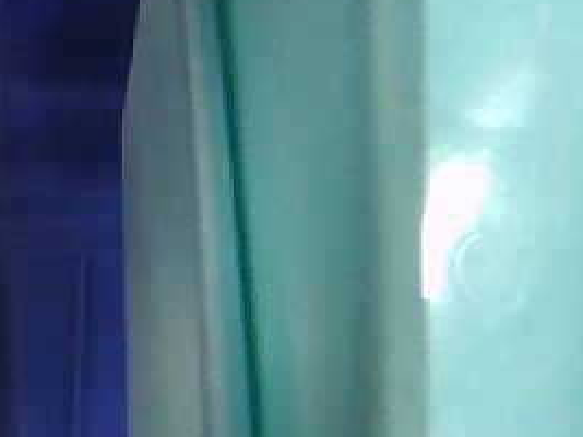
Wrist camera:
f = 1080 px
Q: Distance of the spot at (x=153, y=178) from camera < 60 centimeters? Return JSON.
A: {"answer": true}
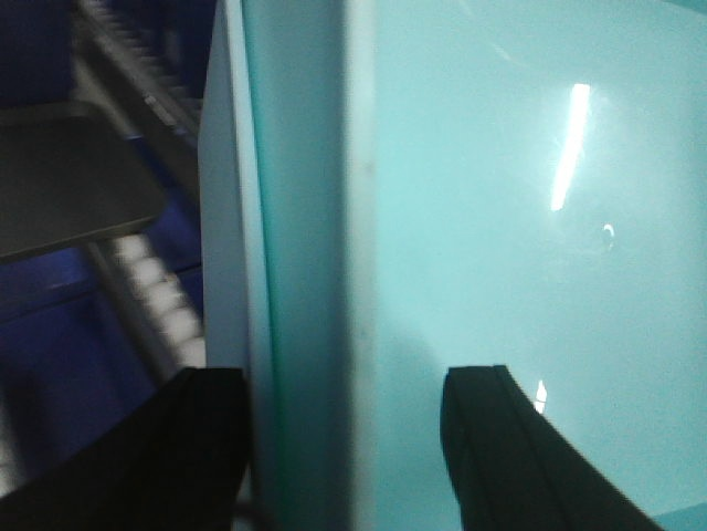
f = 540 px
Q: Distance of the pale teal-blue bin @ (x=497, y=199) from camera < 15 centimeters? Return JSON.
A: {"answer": false}
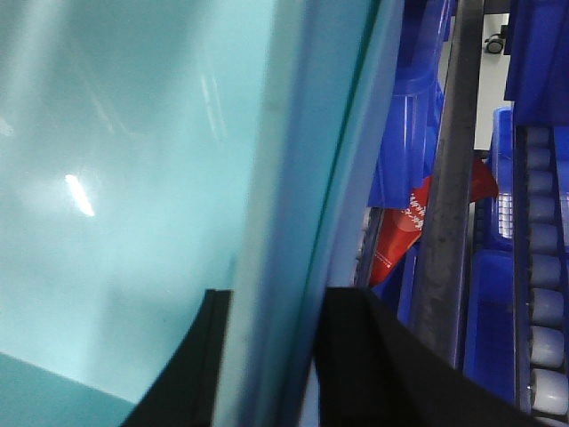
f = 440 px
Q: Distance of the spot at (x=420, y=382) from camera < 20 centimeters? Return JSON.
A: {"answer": true}
